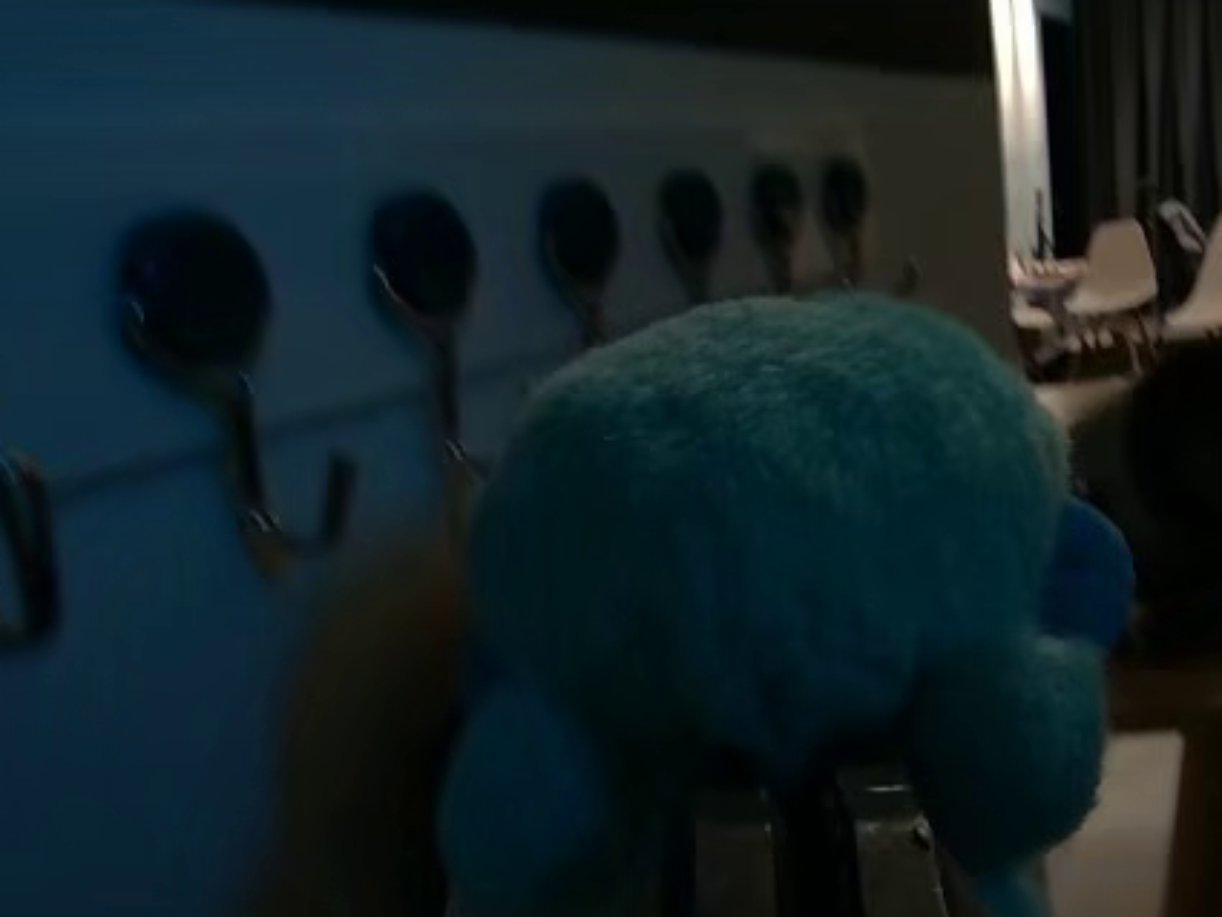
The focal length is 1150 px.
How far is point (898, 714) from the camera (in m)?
0.108
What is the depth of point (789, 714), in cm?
10.6
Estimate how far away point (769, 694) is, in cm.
10.6
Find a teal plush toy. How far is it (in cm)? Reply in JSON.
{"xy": [783, 530], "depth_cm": 10.4}
